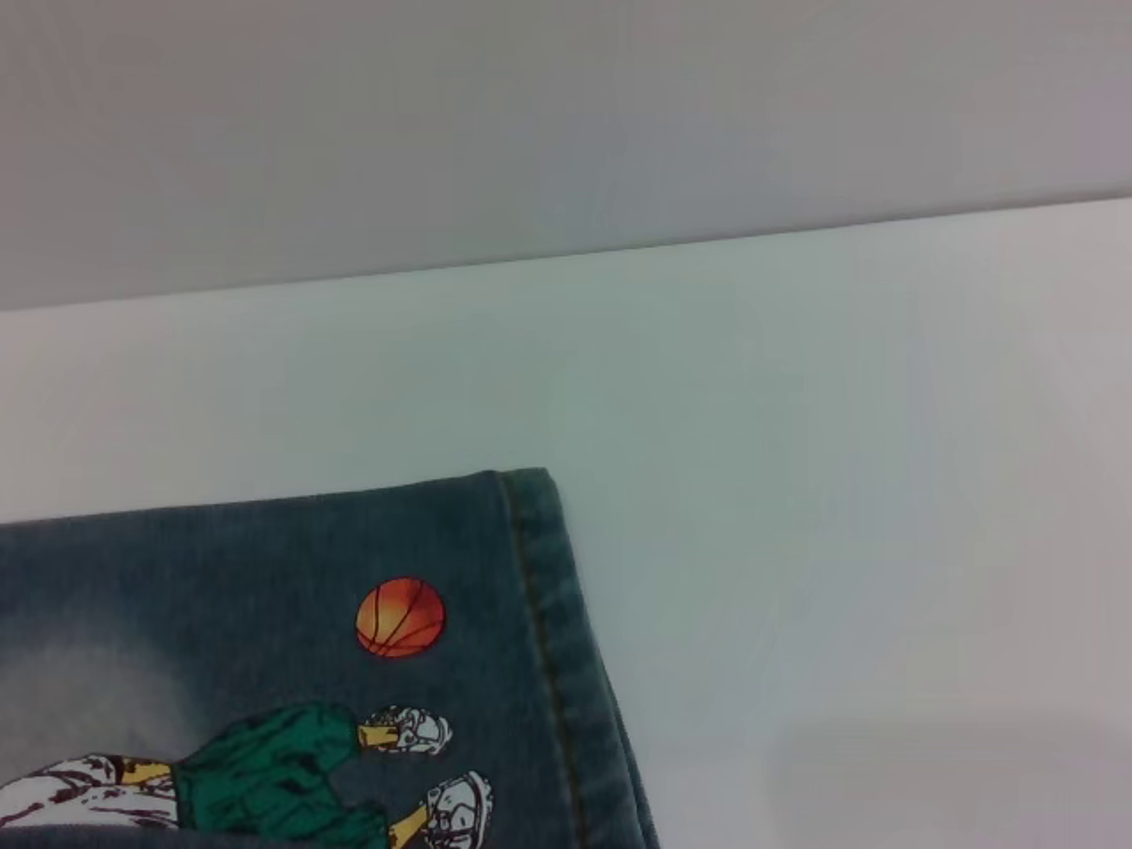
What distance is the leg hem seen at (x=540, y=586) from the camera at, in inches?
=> About 13.3 in from the camera.
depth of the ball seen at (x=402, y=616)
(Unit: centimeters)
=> It's about 33.4 cm away.
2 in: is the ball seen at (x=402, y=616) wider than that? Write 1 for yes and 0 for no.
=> 0
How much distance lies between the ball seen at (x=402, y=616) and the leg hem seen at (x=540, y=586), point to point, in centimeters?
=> Just about 4.4 cm.
